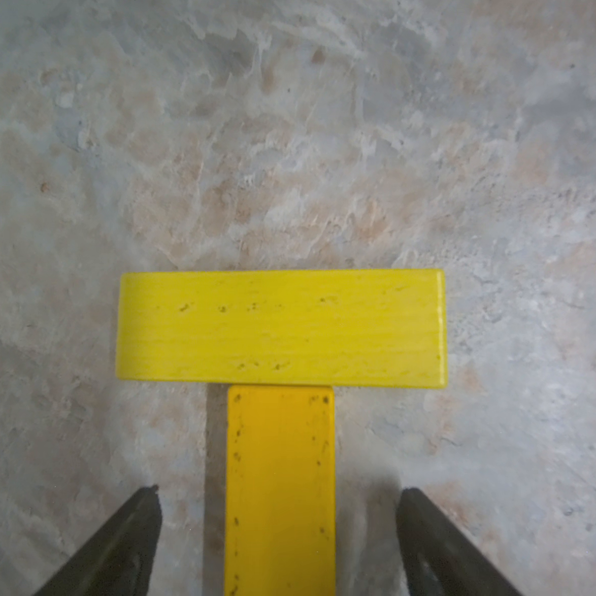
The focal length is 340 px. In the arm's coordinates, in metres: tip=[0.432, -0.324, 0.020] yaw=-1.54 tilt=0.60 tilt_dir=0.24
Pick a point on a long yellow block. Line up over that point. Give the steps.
Long yellow block: at (330, 328)
Where the gripper would land: (280, 499)
Error right in the picture ≈ 0.014 m
Error up in the picture ≈ 0.044 m
Picture right, in the arm's axes = (cos(yaw), sin(yaw)) = (cos(-1.54), sin(-1.54)) = (0.031, -1.000)
Picture up, in the arm's axes = (-sin(yaw), cos(yaw)) = (1.000, 0.031)
Move = error right * picture right + error up * picture up = 0.014 * (0.031, -1.000) + 0.044 * (1.000, 0.031) = (0.044, -0.013) m
New position = tip + move = (0.432, -0.324) + (0.044, -0.013) = (0.476, -0.337) m
Length of the move = sqrt(0.044^2 + (-0.013)^2) = 0.046 m
Already lined up (within 0.02 m)? 0.046 >= 0.02, so no
